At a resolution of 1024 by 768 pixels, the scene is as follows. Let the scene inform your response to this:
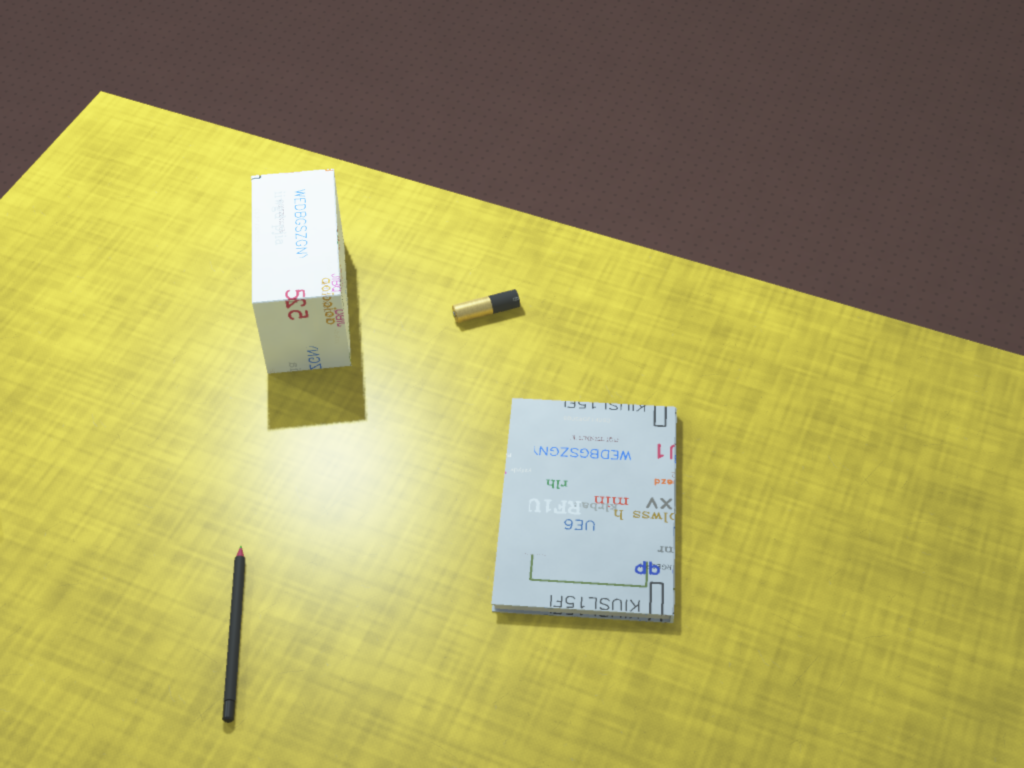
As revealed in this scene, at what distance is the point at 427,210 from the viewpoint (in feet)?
3.92

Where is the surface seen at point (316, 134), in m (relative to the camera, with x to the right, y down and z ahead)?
(-0.314, -0.401, 2.381)

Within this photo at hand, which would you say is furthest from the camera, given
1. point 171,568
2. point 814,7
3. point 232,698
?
point 814,7

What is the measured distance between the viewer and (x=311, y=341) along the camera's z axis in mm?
1065

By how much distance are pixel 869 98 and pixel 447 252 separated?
1452 mm

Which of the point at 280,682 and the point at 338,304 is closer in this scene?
the point at 280,682

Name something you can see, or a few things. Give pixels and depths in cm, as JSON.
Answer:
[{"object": "battery", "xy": [486, 306], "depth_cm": 111.0}, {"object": "book", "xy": [588, 511], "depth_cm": 99.4}]

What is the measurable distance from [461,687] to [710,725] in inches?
6.10

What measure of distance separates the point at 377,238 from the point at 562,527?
316 mm

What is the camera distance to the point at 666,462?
3.342ft

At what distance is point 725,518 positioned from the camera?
1.00 m

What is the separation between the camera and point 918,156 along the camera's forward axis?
232.8 cm

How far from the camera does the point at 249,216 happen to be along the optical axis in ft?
3.92

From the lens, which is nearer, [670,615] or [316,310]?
[670,615]

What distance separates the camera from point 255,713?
2.994ft

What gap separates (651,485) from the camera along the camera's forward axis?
3.302ft

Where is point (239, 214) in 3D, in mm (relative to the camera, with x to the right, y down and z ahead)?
(-220, -137, 1195)

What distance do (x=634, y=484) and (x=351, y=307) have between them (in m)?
0.27
